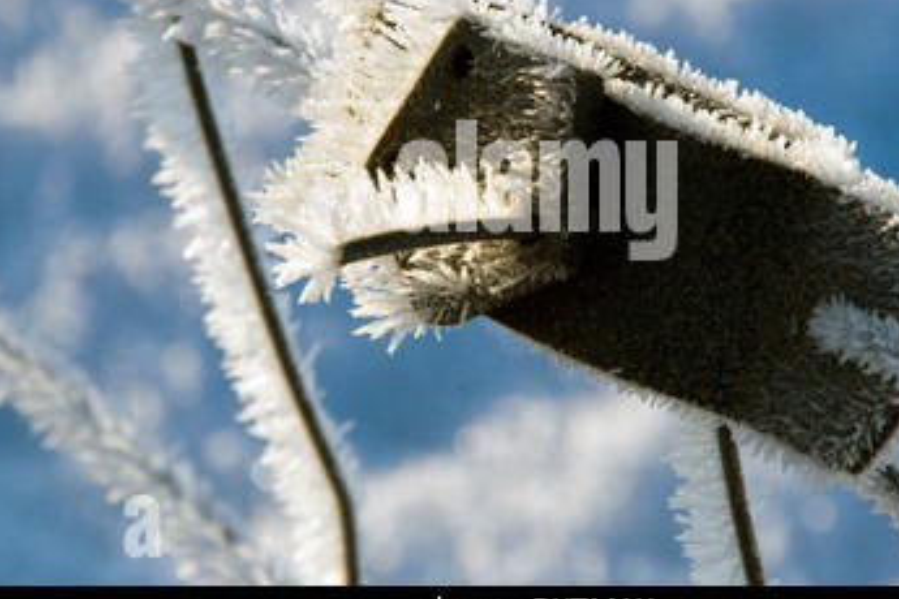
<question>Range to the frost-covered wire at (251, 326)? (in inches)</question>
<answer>approx. 6.5in</answer>
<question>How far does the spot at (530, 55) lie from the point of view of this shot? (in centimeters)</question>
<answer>approx. 19.4cm</answer>
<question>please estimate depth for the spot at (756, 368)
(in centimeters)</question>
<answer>approx. 19.2cm</answer>
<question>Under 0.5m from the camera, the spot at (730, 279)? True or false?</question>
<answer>true</answer>
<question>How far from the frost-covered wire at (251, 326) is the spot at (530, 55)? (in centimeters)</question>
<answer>approx. 5.1cm</answer>
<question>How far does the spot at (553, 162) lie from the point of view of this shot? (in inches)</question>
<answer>approx. 7.4in</answer>
